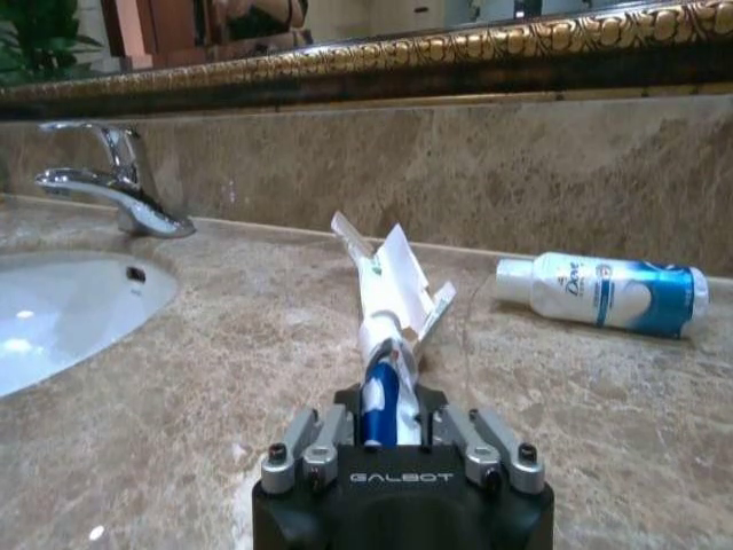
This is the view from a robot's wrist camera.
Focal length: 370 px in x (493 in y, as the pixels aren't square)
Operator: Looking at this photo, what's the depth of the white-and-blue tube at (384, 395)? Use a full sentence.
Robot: In this image, the depth of the white-and-blue tube at (384, 395) is roughly 0.20 m.
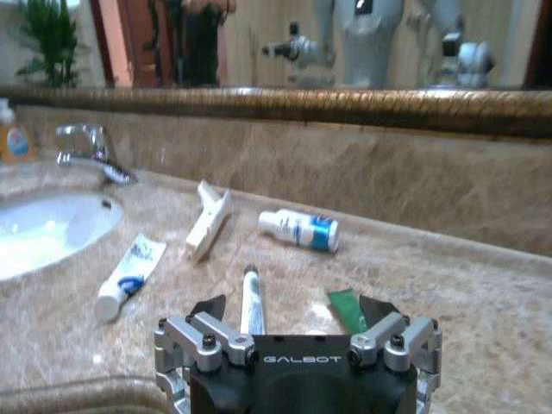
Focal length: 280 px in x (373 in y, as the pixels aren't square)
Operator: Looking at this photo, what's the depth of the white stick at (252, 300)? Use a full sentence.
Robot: In this image, the depth of the white stick at (252, 300) is roughly 0.35 m.
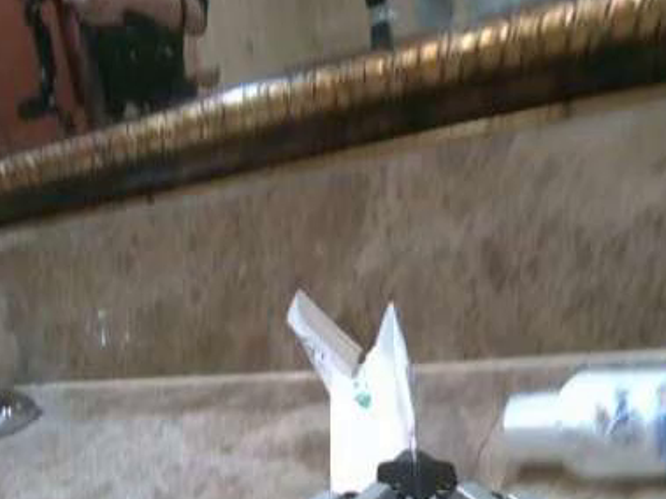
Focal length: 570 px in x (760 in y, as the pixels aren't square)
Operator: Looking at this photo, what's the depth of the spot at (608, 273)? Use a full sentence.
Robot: In this image, the depth of the spot at (608, 273) is roughly 0.36 m.
